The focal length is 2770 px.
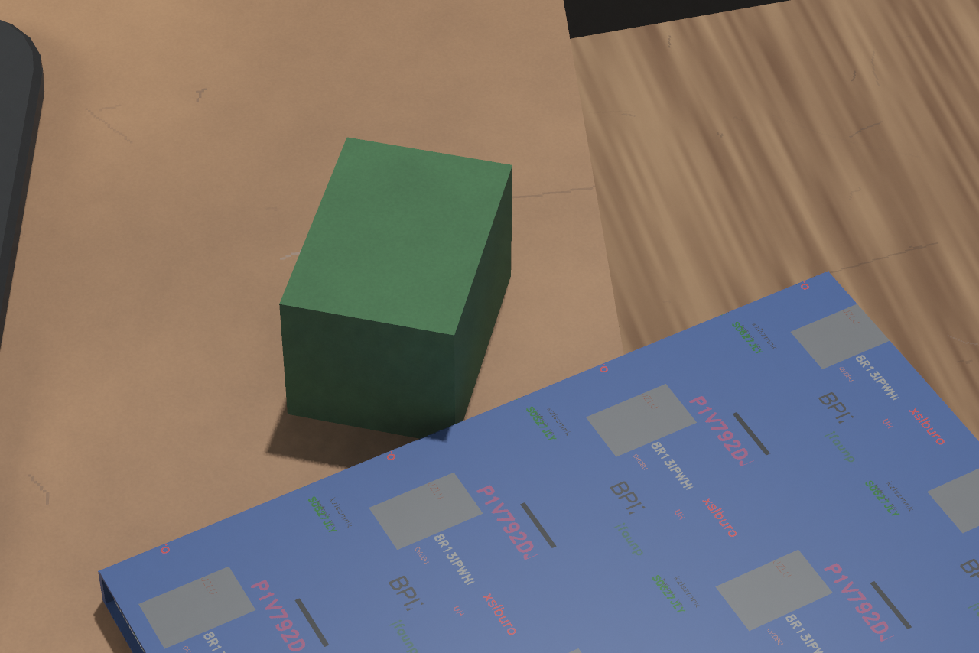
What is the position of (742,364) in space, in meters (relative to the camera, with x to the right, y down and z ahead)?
(0.061, 0.009, 0.663)

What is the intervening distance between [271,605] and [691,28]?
9.21 inches

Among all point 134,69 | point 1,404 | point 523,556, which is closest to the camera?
point 523,556

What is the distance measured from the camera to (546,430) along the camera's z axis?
648 mm

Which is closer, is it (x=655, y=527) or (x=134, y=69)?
(x=655, y=527)

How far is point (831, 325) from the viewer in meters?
0.672

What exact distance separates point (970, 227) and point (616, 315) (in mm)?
98

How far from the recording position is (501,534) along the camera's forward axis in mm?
627

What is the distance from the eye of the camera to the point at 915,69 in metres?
0.754

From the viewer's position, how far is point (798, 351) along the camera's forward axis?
666mm

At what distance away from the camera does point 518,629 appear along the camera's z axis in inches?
23.95

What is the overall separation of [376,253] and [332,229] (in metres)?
0.013

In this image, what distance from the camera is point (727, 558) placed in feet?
2.041

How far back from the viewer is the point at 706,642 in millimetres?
606

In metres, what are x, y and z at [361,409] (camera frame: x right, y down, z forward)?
(-0.031, 0.020, 0.659)

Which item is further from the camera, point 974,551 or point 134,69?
point 134,69

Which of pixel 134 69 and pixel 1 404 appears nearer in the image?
pixel 1 404

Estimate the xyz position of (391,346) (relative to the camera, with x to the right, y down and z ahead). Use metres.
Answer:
(-0.023, 0.005, 0.640)

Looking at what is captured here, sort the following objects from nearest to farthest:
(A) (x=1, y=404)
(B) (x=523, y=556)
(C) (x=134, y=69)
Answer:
(B) (x=523, y=556) < (A) (x=1, y=404) < (C) (x=134, y=69)

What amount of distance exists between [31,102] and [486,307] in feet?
0.475

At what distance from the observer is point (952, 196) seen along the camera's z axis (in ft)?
2.361

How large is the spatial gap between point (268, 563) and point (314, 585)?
0.040 ft
